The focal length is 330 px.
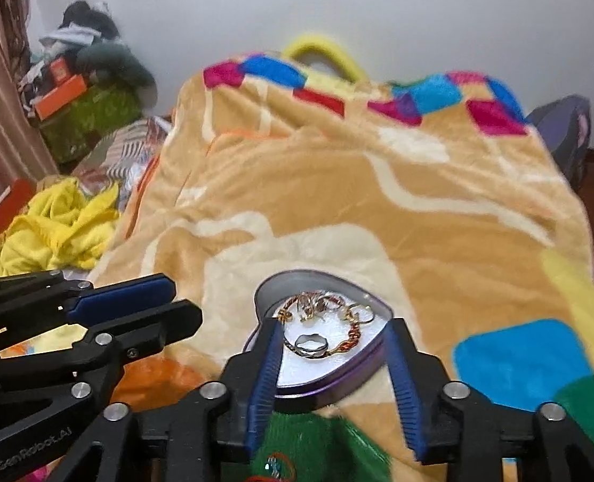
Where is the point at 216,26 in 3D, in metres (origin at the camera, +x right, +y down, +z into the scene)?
(-0.401, -0.997, 1.271)

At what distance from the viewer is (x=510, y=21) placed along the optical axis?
89.7 centimetres

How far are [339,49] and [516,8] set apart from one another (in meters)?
0.793

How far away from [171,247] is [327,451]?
241 millimetres

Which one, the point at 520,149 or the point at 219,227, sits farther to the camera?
the point at 520,149

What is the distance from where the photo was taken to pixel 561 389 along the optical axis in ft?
0.487

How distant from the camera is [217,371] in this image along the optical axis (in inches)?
8.77

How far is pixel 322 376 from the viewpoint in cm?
17.5

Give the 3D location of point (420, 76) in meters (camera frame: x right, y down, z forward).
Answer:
(0.517, -0.717, 1.227)

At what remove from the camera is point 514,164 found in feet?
1.494

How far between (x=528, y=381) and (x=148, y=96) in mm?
2011

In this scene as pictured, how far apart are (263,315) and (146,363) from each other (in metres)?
0.107

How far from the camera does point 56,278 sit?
0.448ft

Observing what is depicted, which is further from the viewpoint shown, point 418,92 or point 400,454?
point 418,92

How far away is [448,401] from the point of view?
6.8cm

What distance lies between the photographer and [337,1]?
108.6 centimetres

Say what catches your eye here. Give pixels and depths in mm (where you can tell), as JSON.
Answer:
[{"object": "red-gold bracelet", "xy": [350, 339]}, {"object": "silver ring", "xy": [311, 343]}, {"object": "red string bracelet", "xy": [268, 481]}, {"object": "purple heart-shaped tin", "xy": [340, 382], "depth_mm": 183}]

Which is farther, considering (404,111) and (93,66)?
(93,66)
